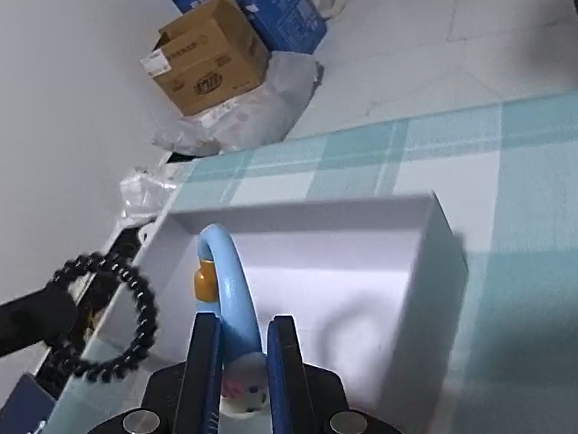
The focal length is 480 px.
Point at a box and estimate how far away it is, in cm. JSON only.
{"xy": [209, 55], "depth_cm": 116.1}
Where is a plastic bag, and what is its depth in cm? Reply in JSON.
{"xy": [256, 119], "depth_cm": 115.4}
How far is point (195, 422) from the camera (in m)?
0.078
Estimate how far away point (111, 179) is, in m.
1.239
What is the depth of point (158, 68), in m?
1.211
